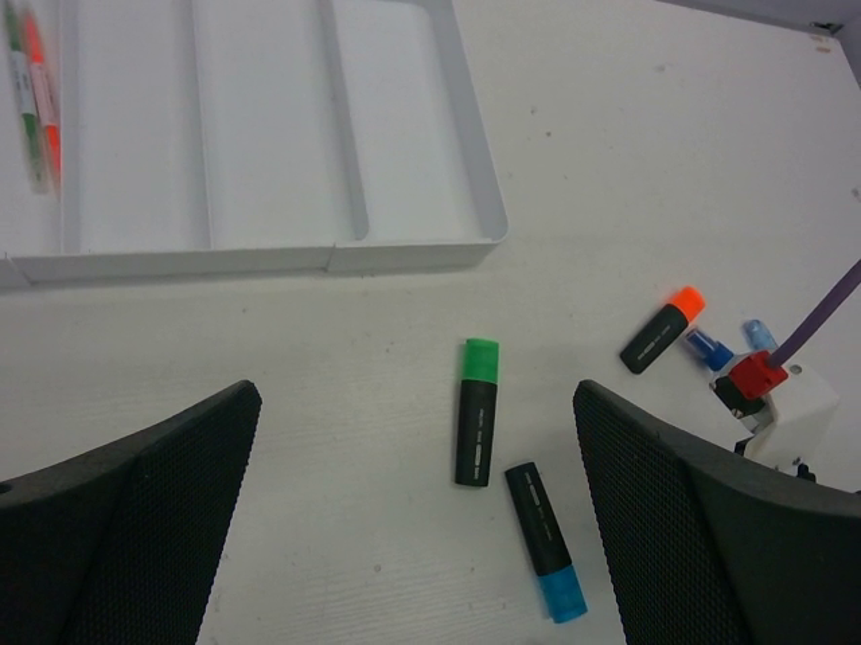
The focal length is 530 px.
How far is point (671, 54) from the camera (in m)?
0.60
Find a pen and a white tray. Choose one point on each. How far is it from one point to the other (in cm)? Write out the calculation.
Pen: pixel (31, 30), depth ≈ 35.6 cm
White tray: pixel (249, 135), depth ≈ 38.8 cm
Offset across the image ≈ 15.0 cm
Depth offset = 38.8 - 35.6 = 3.2 cm
Total distance = √(offset across the image² + depth offset²) = √(15.0² + 3.2²) = 15.3 cm
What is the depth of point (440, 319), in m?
0.40
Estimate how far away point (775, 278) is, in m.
0.54
